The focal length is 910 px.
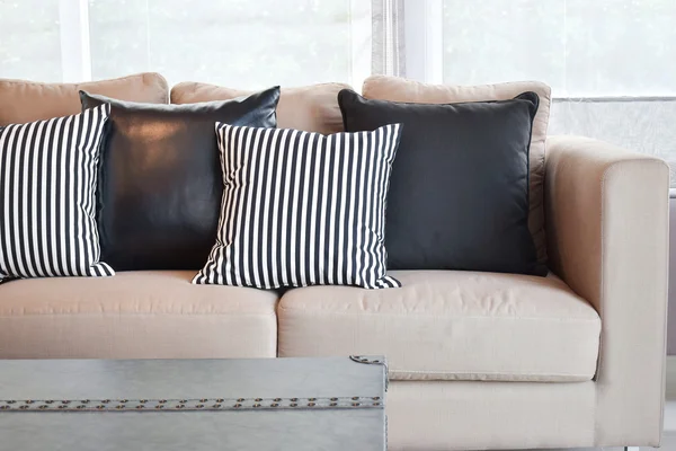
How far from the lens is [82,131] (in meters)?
2.49

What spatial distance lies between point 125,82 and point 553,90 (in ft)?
5.11

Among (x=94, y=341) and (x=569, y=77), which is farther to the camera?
(x=569, y=77)

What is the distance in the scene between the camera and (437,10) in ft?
11.1

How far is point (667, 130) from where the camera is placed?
330 cm

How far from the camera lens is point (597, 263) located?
2.17 m

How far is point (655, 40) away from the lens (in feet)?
10.9

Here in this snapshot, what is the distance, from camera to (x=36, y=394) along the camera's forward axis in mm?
1539

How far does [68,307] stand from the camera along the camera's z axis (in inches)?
86.0

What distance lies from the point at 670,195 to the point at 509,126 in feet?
3.12

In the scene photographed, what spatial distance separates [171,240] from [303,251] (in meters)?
0.44

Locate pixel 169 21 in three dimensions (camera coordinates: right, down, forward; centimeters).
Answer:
(-64, -77, 344)

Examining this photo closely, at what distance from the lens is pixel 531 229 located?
2604mm

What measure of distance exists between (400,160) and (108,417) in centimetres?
127

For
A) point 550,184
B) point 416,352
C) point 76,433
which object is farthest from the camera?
point 550,184

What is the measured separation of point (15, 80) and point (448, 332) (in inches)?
63.1

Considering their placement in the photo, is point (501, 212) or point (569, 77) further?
point (569, 77)

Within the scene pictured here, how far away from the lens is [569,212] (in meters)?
2.38

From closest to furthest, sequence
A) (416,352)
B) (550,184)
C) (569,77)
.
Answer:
(416,352) → (550,184) → (569,77)

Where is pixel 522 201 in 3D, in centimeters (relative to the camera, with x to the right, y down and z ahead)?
(51, -7, 249)

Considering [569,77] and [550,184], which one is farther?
[569,77]

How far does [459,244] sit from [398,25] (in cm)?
122

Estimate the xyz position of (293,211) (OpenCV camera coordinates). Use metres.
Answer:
(-0.11, -0.04, 2.33)
